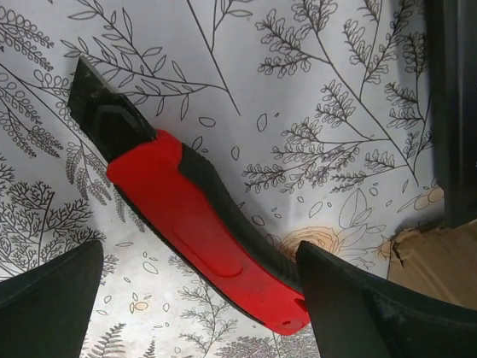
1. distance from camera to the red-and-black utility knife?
I'd say 5 inches.
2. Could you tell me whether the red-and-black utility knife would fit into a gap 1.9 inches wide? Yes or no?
yes
